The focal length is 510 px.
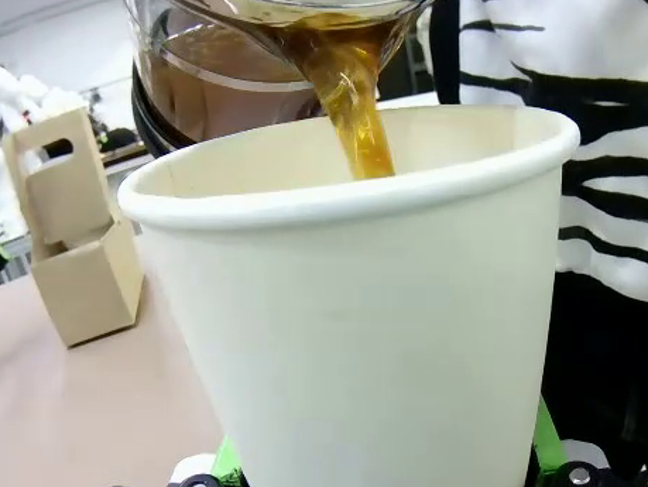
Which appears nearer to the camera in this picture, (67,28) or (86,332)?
(86,332)

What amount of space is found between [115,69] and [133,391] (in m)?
6.02

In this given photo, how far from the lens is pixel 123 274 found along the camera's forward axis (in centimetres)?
50.1

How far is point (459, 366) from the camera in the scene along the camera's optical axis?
6.9 cm

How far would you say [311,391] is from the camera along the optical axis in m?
0.07

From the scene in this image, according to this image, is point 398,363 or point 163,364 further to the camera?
point 163,364

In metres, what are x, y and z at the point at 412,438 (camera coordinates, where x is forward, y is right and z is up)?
(0.073, 0.013, -0.029)

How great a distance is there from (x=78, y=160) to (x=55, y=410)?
269 millimetres

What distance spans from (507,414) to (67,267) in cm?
46.7

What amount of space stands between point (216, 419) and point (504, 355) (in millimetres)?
289

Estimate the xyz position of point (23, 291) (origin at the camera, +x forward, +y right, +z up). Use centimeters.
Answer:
(69.8, -46.4, -6.7)

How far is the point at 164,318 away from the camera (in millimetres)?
498

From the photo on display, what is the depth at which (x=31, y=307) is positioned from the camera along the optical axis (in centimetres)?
62.5

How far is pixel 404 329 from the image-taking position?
0.07 meters

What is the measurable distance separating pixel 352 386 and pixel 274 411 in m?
0.01

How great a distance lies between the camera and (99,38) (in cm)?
535.3

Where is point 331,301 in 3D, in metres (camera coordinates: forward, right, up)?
(0.063, 0.001, -0.007)

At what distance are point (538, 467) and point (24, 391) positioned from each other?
0.46 meters

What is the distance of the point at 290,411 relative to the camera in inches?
2.89

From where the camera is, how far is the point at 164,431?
32.4cm

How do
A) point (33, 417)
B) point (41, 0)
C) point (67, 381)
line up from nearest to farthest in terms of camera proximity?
1. point (33, 417)
2. point (67, 381)
3. point (41, 0)

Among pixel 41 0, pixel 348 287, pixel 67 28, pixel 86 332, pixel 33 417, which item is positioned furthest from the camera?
pixel 67 28

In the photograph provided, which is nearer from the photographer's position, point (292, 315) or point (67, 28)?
point (292, 315)
